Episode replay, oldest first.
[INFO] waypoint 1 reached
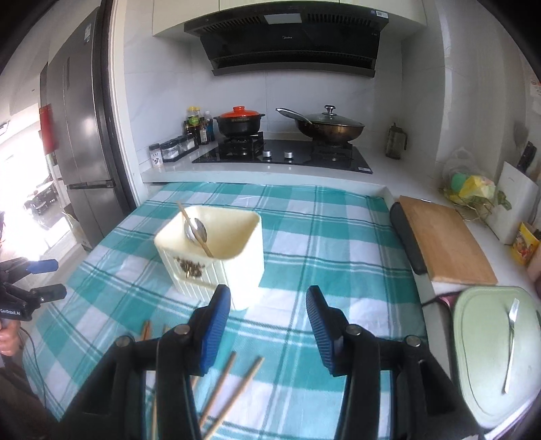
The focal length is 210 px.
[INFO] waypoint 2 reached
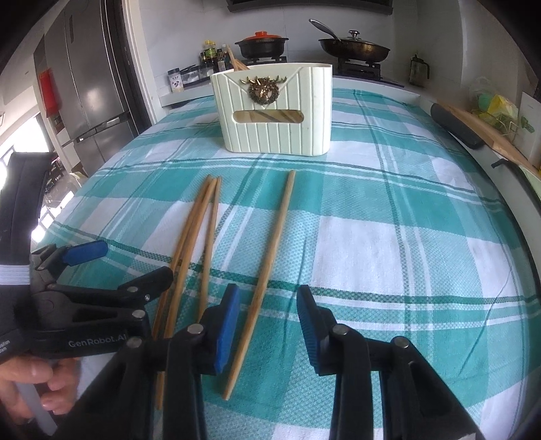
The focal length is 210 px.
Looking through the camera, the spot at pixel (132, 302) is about 0.10 m away.
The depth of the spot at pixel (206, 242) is 0.18 m.
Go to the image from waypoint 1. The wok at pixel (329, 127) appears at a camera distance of 0.70 m.
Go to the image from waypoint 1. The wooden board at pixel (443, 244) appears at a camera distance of 0.33 m.
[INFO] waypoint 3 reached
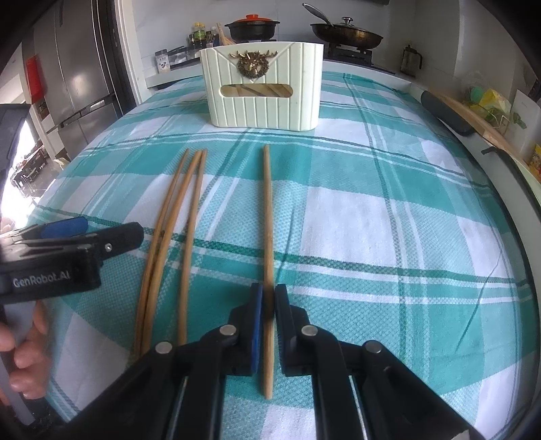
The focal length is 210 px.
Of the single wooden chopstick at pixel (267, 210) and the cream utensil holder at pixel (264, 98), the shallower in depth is the single wooden chopstick.
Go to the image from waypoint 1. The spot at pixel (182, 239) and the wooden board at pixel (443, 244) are 0.55 m apart.
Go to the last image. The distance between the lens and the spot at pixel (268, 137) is 0.24 m.
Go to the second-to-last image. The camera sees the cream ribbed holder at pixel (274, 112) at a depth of 0.23 m.
